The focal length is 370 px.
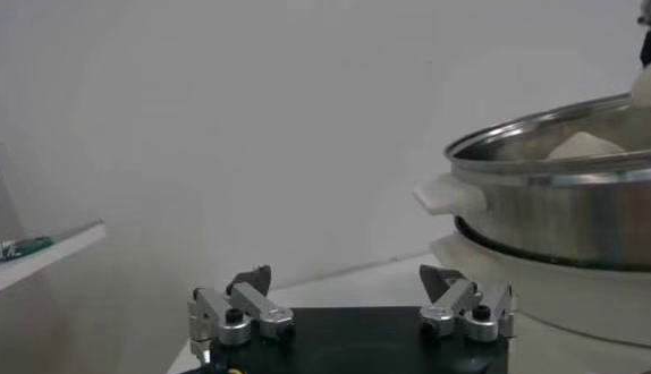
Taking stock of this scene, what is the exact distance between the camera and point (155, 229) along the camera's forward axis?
0.695m

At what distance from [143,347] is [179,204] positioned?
31.0 cm

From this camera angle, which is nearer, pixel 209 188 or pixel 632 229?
pixel 632 229

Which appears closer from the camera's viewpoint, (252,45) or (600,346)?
(600,346)

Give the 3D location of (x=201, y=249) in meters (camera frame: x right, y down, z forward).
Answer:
(-0.233, 0.118, 0.698)

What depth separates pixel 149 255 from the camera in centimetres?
70.5

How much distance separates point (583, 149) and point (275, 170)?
17.95 inches

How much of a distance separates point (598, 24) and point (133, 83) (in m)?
0.777

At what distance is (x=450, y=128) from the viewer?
632 millimetres

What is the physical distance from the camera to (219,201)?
0.679 m

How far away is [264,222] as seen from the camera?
682mm

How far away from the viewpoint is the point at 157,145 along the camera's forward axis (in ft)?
2.184

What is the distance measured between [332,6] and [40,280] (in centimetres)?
75.6

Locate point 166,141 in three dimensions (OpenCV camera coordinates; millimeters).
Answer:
(-284, -82, 663)

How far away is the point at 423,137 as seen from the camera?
0.638 meters

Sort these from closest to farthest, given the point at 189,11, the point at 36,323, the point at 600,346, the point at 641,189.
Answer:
the point at 641,189 → the point at 600,346 → the point at 189,11 → the point at 36,323

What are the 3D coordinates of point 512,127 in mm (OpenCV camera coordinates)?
(220, -70, 436)

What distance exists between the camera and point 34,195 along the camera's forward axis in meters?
0.695

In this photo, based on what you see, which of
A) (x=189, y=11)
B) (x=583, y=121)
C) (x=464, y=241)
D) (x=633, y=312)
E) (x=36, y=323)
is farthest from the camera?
(x=36, y=323)

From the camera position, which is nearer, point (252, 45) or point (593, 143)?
point (593, 143)

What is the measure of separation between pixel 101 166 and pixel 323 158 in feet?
1.338

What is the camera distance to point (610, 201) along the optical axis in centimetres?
21.6

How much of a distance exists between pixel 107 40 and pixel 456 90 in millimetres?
603
